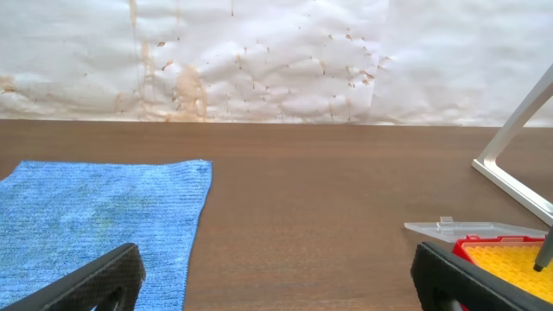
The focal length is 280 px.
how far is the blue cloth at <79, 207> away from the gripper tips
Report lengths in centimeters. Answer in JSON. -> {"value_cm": 35.9}
